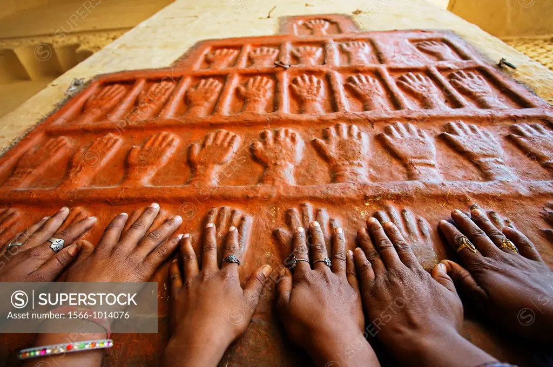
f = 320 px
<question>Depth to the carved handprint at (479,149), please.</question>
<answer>The carved handprint at (479,149) has a depth from the camera of 43.4 centimeters.</answer>
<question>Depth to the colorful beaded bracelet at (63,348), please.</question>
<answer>The colorful beaded bracelet at (63,348) has a depth from the camera of 25.5 centimeters.</answer>
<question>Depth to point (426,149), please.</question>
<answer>Point (426,149) has a depth from the camera of 44.2 centimeters.</answer>
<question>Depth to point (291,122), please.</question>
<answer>Point (291,122) has a depth from the camera of 51.3 centimeters.</answer>
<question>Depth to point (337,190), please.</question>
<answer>Point (337,190) has a depth from the camera of 39.4 centimeters.</answer>
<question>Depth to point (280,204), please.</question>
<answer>Point (280,204) has a depth from the camera of 39.2 centimeters.</answer>
